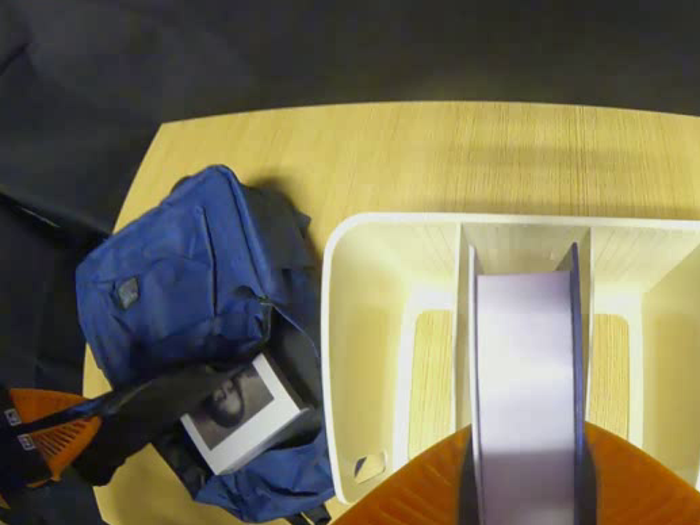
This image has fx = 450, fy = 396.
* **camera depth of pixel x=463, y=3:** 29 centimetres.
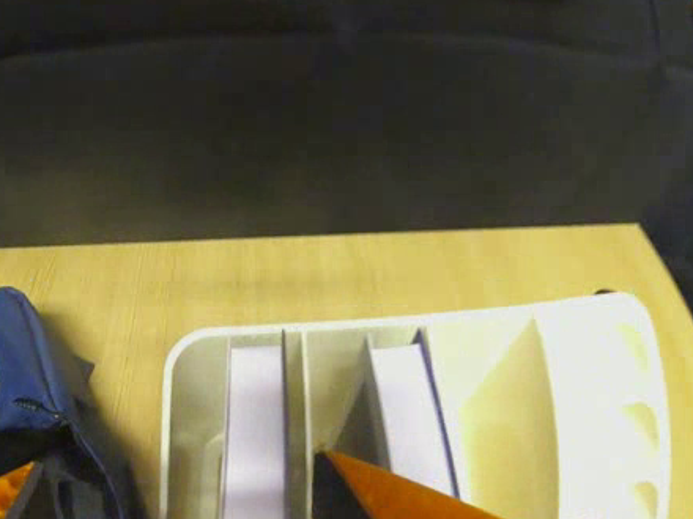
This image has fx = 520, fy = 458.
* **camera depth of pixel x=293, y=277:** 58 centimetres.
